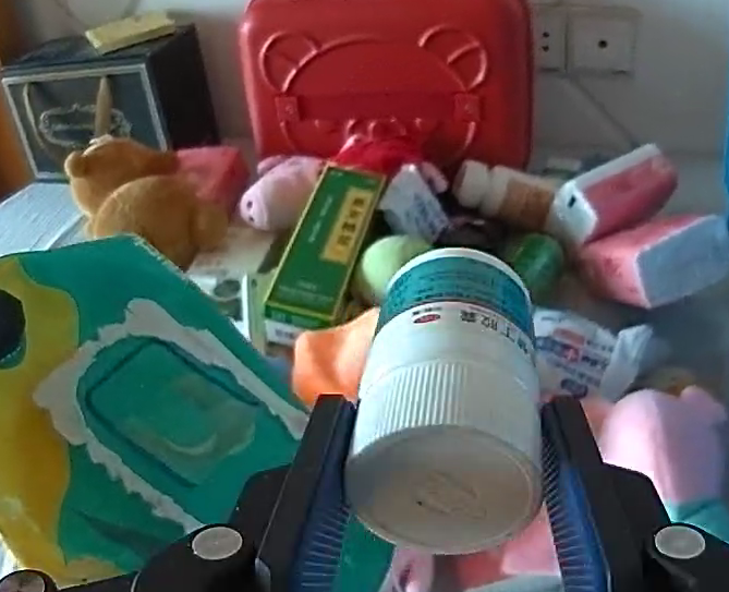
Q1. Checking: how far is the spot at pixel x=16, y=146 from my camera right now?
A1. The camera is 93.8 cm from the spot at pixel x=16, y=146.

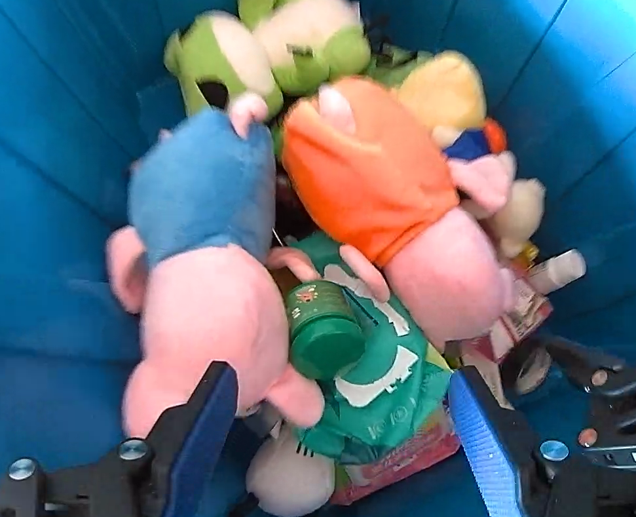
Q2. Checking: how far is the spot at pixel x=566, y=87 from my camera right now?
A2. The camera is 24.2 cm from the spot at pixel x=566, y=87.

